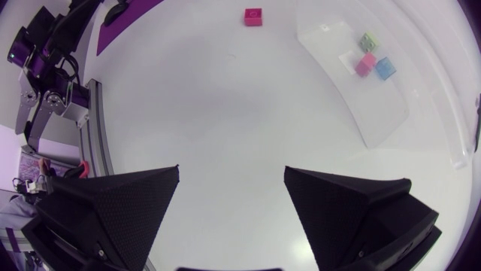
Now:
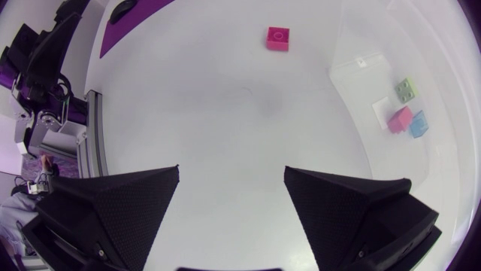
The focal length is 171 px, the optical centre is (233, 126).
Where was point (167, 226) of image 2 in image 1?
hidden
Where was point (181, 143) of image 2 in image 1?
[179, 104]
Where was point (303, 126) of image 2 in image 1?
[280, 75]
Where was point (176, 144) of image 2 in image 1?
[174, 106]
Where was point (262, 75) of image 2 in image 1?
[243, 44]
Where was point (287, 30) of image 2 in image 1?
[260, 9]
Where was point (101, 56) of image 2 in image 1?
[97, 54]
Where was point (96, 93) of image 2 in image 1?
[97, 82]
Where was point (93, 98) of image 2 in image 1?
[94, 87]
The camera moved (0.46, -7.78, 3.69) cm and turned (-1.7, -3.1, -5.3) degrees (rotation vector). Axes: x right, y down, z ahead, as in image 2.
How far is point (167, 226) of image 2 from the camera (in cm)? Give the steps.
In image 1: hidden, so can't triangulate
Estimated depth: about 22.1 cm
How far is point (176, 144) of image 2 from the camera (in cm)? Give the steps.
In image 1: (174, 106)
Lens distortion: small
Without the rotation = (174, 106) rotated by (1.7, 3.1, 5.3) degrees = (186, 96)
Disparity in y = 96 - 144 = -48 px
Pixels from centre = 96 - 126 = -30 px
Depth = (focal length * move down - pixels from centre * move ahead) / disparity = (171 * (-7.78) - (-30) * 3.69) / (-48) = (-1330.38 - (-110.7)) / (-48) = -1219.68 / (-48) = 25.4 cm
